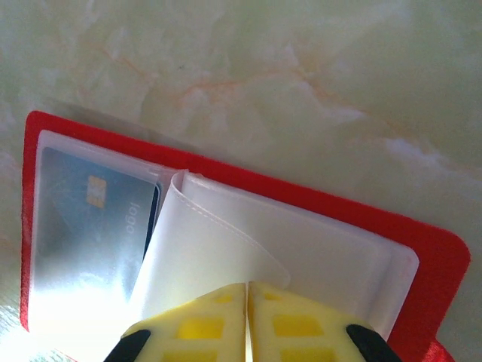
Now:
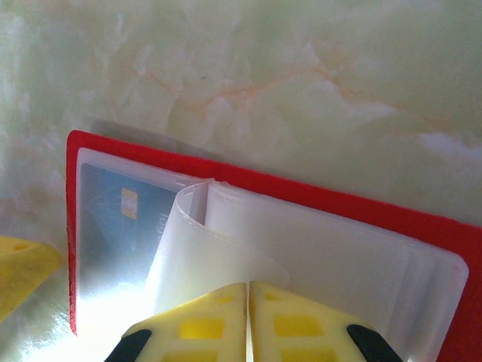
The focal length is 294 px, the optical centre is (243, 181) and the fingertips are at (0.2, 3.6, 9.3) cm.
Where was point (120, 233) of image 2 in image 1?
[84, 222]
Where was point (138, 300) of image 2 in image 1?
[102, 291]
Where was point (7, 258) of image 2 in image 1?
out of view
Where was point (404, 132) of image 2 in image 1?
[371, 136]
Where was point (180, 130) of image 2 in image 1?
[153, 119]
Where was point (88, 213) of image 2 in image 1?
[48, 200]
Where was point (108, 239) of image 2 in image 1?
[70, 228]
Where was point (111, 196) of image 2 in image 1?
[75, 183]
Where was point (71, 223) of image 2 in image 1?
[27, 210]
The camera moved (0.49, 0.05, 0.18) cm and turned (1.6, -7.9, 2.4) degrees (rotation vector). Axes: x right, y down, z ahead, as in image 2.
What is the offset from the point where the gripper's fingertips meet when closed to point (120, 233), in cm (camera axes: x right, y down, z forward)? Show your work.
Match in image 1: (84, 222)
Lens distortion: small
With the camera's turn undone = (84, 222) rotated by (-1.6, 7.9, -2.4) degrees = (134, 233)
Disparity in x = 134 - 120 = 14 px
Pixels from centre = 134 - 243 = -109 px
Depth = (focal length · move right - pixels from centre · move ahead) / disparity = (294 · 0.49 - (-109) · 0.18) / 14 = (144.06 - (-19.62)) / 14 = 163.68 / 14 = 11.7 cm
Right of the camera = (x - centre x) · depth / focal length = (120 - 243) · 11.7 / 294 = -4.9 cm
Down from the camera = (y - centre y) · depth / focal length = (233 - 181) · 11.7 / 294 = 2.1 cm
From the fingertips = (right, down, depth) - fingertips = (-4.9, 2.1, 11.7) - (0.2, 3.6, 9.3) = (-5.1, -1.5, 2.4) cm
Would the fingertips close on that exact spot? no
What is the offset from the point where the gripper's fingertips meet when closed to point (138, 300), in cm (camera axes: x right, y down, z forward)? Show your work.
Match in image 1: (102, 291)
Lens distortion: small
With the camera's turn undone = (102, 291) rotated by (-1.6, 7.9, -2.4) degrees = (152, 299)
Disparity in x = 152 - 138 = 14 px
Pixels from centre = 152 - 243 = -91 px
Depth = (focal length · move right - pixels from centre · move ahead) / disparity = (294 · 0.49 - (-91) · 0.18) / 14 = (144.06 - (-16.38)) / 14 = 160.44 / 14 = 11.5 cm
Right of the camera = (x - centre x) · depth / focal length = (138 - 243) · 11.5 / 294 = -4.1 cm
Down from the camera = (y - centre y) · depth / focal length = (300 - 181) · 11.5 / 294 = 4.7 cm
From the fingertips = (right, down, depth) - fingertips = (-4.1, 4.7, 11.5) - (0.2, 3.6, 9.3) = (-4.3, 1.1, 2.2) cm
Would the fingertips close on that exact spot? maybe
